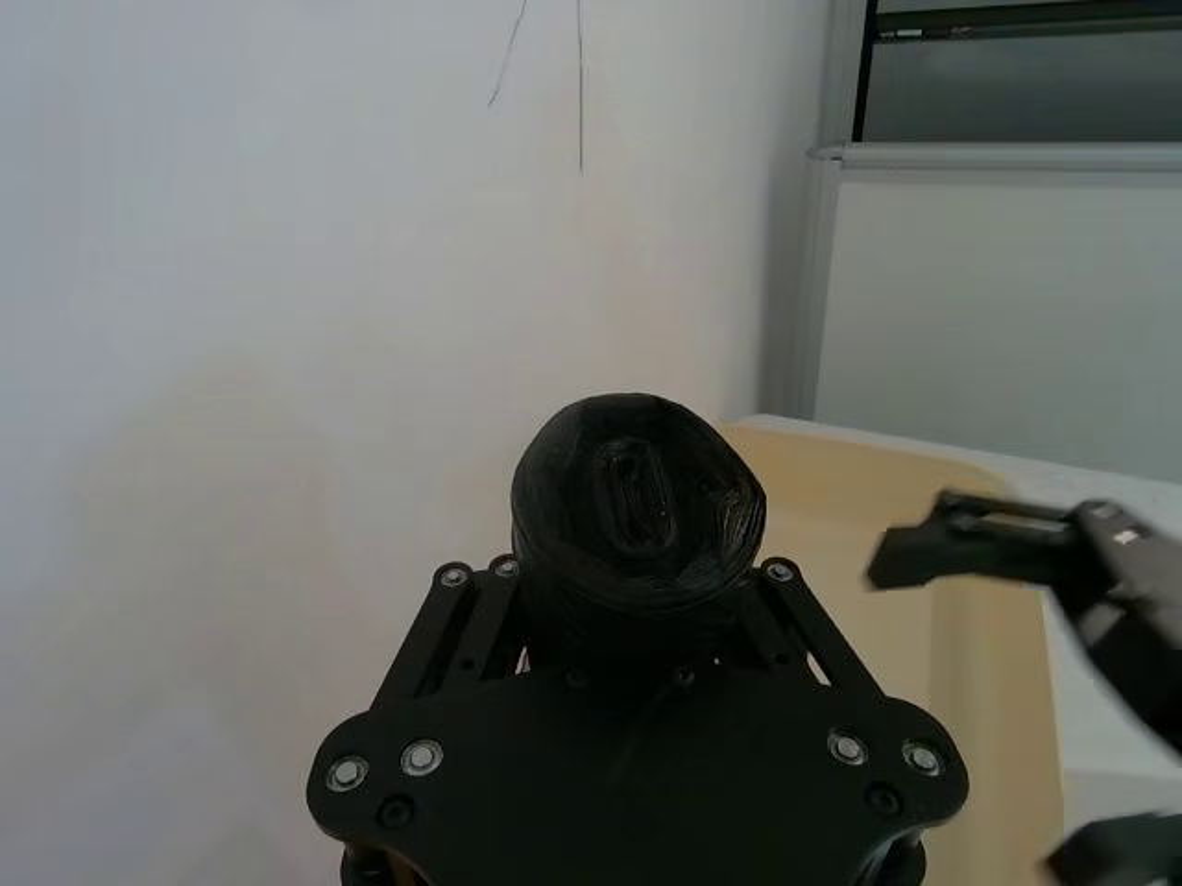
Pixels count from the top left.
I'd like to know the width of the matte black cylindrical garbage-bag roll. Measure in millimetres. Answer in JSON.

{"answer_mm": 44}

